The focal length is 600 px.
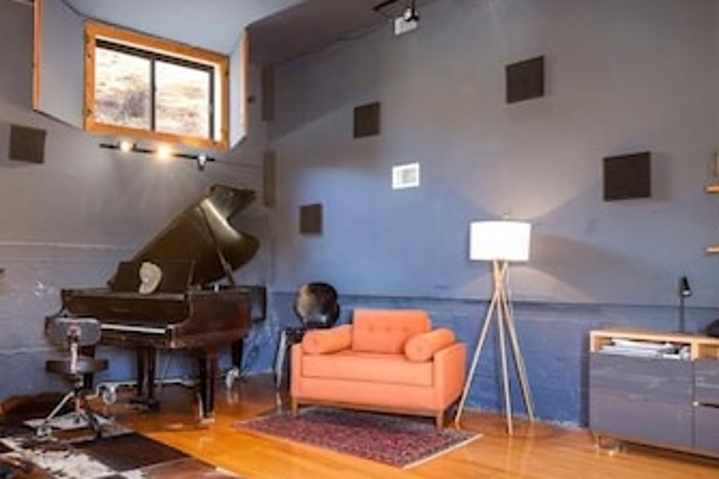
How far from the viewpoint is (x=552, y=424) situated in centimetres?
467

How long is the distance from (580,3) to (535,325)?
2.43 m

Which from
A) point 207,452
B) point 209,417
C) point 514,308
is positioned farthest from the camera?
point 514,308

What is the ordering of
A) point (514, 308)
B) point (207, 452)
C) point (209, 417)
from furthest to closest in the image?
point (514, 308), point (209, 417), point (207, 452)

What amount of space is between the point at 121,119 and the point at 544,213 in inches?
145

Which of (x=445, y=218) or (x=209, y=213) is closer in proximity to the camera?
(x=209, y=213)

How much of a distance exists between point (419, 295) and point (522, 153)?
1.47m

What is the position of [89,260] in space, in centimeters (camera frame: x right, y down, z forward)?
(-250, 20, 515)

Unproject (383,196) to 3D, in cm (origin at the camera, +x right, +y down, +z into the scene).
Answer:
(18, -40, 583)

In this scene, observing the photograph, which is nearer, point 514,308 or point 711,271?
point 711,271

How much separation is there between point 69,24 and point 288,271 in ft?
10.7

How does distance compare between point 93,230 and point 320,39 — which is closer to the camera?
point 93,230

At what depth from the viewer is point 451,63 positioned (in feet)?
17.9

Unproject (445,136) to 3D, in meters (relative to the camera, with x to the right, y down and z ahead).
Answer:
(0.70, -0.89, 5.46)

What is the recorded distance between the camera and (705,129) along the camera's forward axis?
4307mm

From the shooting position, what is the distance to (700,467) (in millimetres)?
3729

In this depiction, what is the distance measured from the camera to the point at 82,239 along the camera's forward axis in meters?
5.12

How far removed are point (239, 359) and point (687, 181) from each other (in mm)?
3948

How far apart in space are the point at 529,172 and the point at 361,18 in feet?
7.08

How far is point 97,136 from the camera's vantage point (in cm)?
530

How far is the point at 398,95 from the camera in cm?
580

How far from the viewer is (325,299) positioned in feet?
19.1

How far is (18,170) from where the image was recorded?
15.6 ft
